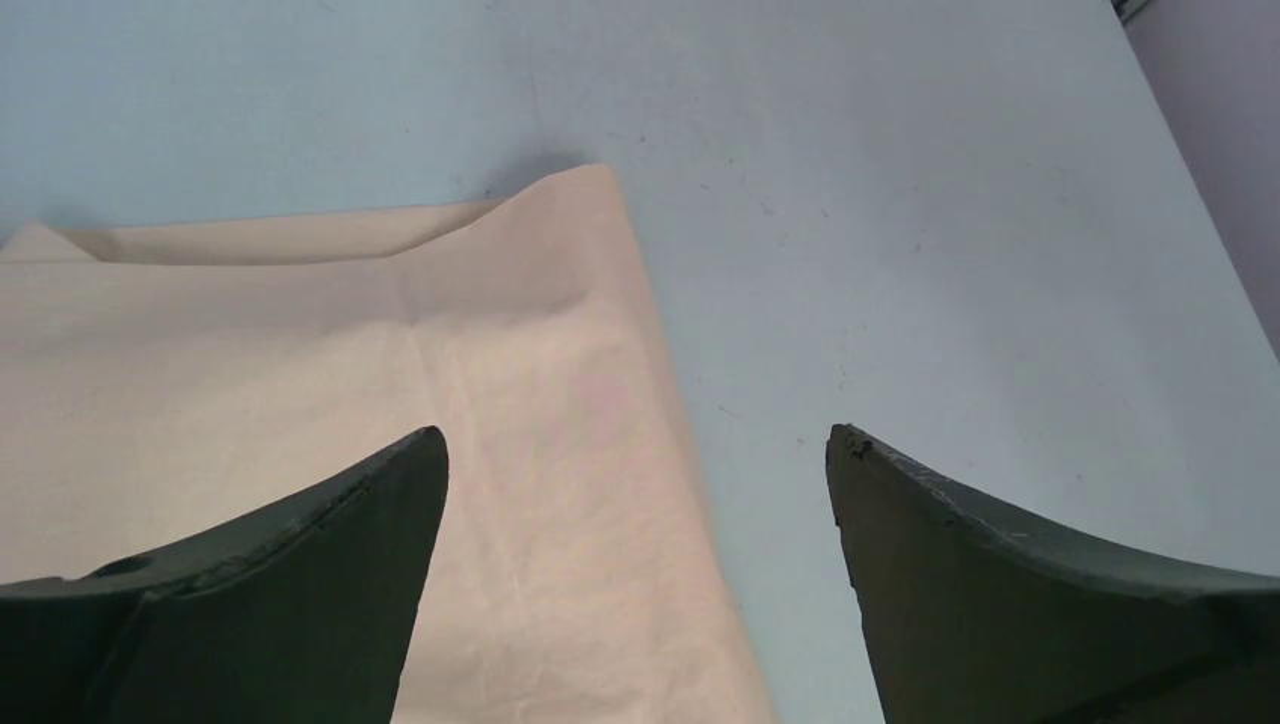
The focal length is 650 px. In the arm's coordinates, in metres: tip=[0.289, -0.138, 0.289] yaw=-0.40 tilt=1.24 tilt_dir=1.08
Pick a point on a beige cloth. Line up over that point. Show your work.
Beige cloth: at (206, 383)
Going straight down, the gripper lands at: (542, 531)
Error right in the image ≈ -0.171 m
Error up in the image ≈ 0.068 m
Image right, in the arm's axes = (cos(yaw), sin(yaw)) = (cos(-0.40), sin(-0.40)) = (0.921, -0.389)
Image up, in the arm's axes = (-sin(yaw), cos(yaw)) = (0.389, 0.921)
Move = error right * image right + error up * image up = -0.171 * (0.921, -0.389) + 0.068 * (0.389, 0.921) = (-0.131, 0.129) m
Target = tip + move = (0.289, -0.138) + (-0.131, 0.129) = (0.158, -0.009) m
Length of the move = sqrt((-0.131)^2 + 0.129^2) = 0.184 m
Already lined up (within 0.02 m)? 0.184 >= 0.02, so no
